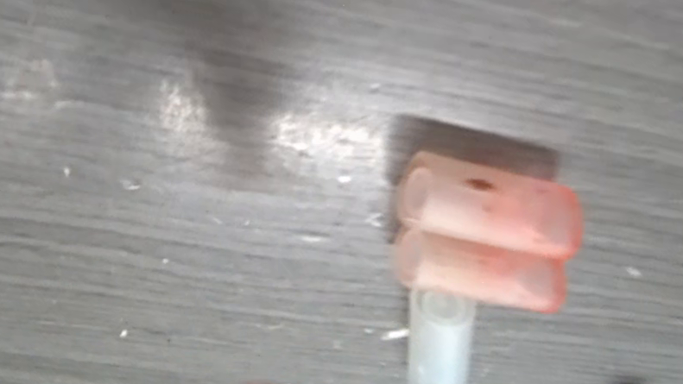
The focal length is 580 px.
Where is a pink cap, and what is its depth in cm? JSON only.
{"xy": [450, 266], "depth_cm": 12.6}
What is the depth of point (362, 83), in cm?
11.6
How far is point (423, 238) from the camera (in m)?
0.126
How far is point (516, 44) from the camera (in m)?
0.114
